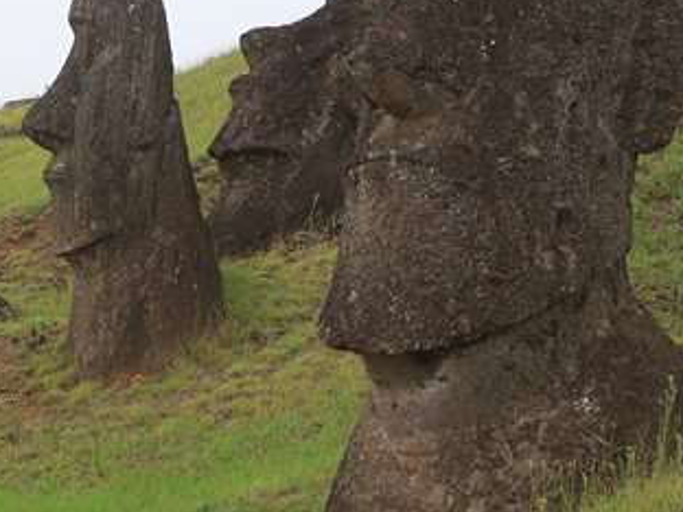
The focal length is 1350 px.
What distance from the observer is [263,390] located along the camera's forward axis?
1284 centimetres

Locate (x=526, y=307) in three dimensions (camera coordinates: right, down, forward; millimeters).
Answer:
(968, 264, 7337)

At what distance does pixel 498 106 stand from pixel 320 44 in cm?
1073

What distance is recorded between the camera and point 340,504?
24.5ft

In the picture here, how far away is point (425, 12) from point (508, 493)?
2606 mm

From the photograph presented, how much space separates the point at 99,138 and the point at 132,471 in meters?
4.24

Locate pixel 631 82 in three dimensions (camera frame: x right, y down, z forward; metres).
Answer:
(1.69, -1.03, 8.10)

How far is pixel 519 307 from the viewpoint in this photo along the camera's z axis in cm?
732

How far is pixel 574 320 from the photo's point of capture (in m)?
7.58

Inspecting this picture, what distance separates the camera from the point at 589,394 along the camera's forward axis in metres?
7.46

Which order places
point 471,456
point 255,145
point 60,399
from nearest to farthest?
point 471,456 → point 60,399 → point 255,145

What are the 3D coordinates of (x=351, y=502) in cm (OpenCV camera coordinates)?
(4, 131, 741)

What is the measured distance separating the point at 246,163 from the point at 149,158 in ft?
11.5

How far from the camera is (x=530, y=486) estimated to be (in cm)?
714

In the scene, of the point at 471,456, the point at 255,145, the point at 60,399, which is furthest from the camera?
the point at 255,145

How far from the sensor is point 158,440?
12233 millimetres

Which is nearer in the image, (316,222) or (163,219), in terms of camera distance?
(163,219)

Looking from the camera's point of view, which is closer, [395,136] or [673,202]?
[395,136]

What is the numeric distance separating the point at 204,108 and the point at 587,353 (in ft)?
73.8

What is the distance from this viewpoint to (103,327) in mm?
14089

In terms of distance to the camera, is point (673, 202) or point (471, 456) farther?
point (673, 202)

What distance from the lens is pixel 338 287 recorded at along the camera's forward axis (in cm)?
758

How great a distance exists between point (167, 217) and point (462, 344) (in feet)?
25.1
